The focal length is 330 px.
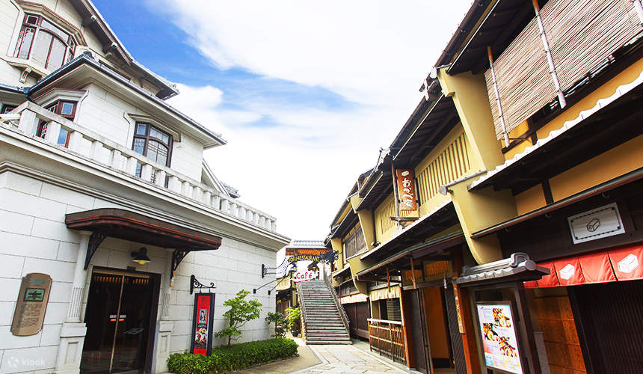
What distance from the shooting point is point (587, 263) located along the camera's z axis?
5.59 m

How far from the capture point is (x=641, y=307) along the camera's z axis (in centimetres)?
523

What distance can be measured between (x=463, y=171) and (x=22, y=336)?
11183mm

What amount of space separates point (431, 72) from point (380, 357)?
12.1 metres

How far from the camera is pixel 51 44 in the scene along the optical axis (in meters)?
14.9

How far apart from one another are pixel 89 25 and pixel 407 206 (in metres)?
17.5

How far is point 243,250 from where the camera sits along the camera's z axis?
1449 centimetres

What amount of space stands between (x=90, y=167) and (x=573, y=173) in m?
11.0

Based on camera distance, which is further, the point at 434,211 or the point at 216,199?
the point at 216,199

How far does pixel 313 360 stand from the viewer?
1430 cm

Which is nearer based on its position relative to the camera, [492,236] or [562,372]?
[562,372]

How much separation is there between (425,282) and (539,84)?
710 cm

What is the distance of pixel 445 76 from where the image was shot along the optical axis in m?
8.27

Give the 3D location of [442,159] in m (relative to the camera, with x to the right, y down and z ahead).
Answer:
(3.82, -0.86, 10.50)

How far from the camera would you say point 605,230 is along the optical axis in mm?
5398

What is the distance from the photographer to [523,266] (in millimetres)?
5531

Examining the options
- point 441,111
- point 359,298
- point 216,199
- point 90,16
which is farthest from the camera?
point 359,298

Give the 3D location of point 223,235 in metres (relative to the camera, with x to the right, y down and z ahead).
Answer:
(-3.99, 1.99, 13.47)

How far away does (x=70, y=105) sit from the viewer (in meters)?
11.2

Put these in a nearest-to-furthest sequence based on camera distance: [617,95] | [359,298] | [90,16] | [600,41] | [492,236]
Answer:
[617,95] → [600,41] → [492,236] → [90,16] → [359,298]

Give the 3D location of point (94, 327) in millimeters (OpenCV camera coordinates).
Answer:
(-6080, 3756, 8898)

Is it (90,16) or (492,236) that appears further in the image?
(90,16)

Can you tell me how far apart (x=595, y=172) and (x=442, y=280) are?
219 inches
